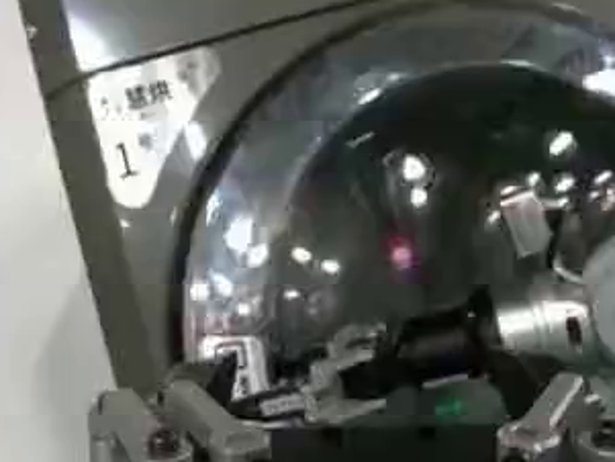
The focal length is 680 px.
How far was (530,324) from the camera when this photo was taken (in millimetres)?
455

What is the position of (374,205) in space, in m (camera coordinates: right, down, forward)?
(0.065, -0.025, 0.640)

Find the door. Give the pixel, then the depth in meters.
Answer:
(460, 195), 0.652 meters

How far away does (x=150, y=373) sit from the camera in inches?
23.41

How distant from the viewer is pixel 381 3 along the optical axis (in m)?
0.636

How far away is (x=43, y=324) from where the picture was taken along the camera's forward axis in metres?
1.287

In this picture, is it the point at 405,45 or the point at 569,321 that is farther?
the point at 405,45

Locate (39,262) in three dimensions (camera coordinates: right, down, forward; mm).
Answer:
(-508, 59, 1310)

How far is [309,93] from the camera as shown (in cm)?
60.4

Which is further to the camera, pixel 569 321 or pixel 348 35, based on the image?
pixel 348 35

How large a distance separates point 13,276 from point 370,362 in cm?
100.9

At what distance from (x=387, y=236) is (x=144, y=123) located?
0.809 ft

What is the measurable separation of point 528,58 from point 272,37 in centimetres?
24.2

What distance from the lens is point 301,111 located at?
1.972 feet

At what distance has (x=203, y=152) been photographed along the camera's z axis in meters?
0.607

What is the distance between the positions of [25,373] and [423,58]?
0.995m

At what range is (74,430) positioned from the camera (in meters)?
1.250

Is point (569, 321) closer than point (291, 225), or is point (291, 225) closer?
point (569, 321)
